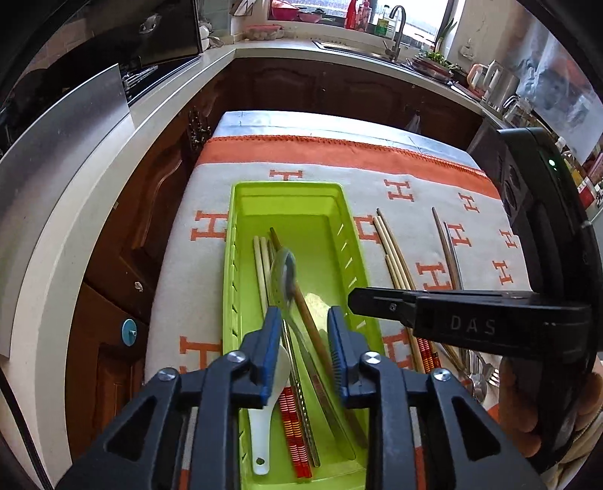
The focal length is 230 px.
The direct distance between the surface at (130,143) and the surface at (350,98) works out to 81.0 cm.
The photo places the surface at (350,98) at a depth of 72.2 cm.
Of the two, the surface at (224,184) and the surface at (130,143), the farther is the surface at (224,184).
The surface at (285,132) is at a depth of 38.1 cm.
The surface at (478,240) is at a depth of 30.1 cm.
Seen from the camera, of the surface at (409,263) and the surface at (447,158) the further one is the surface at (447,158).
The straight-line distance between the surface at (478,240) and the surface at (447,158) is 25.6 cm.
